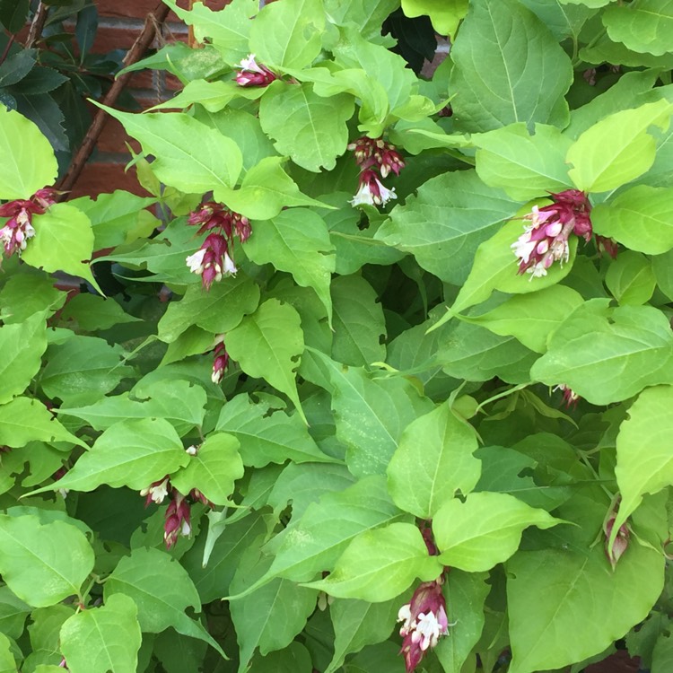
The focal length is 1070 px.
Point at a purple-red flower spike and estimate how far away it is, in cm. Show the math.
Position in the image: (216, 241)
Edge pixels: (207, 289), (223, 205)
Span in pixels = √((223 - 207)² + (289 - 205)²) = 86 px
Actual span ≈ 5.0 cm
Depth = focal length · actual span / span in pixels = 1070 · 5.0 / 86 = 62.2 cm
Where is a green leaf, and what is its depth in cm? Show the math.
Position in the image: (126, 458)
Edge pixels: (33, 492), (179, 440)
Span in pixels = √((179 - 33)² + (492 - 440)²) = 155 px
Actual span ≈ 8.9 cm
Depth = focal length · actual span / span in pixels = 1070 · 8.9 / 155 = 61.4 cm
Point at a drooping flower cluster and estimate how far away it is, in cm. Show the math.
Position in the image: (175, 505)
Edge pixels: (174, 544), (185, 450)
Span in pixels = √((185 - 174)² + (544 - 450)²) = 95 px
Actual span ≈ 5.6 cm
Depth = focal length · actual span / span in pixels = 1070 · 5.6 / 95 = 63.1 cm
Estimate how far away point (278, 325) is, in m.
0.643
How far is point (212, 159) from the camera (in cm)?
61.8
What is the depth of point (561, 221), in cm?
54.3
